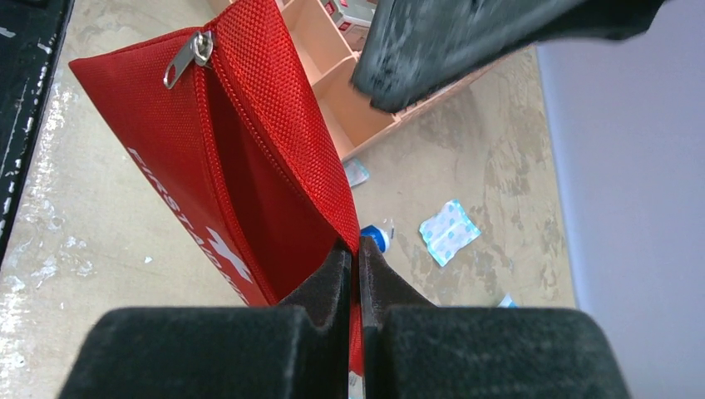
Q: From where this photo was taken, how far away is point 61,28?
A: 333 millimetres.
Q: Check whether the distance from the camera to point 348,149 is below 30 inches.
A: Yes.
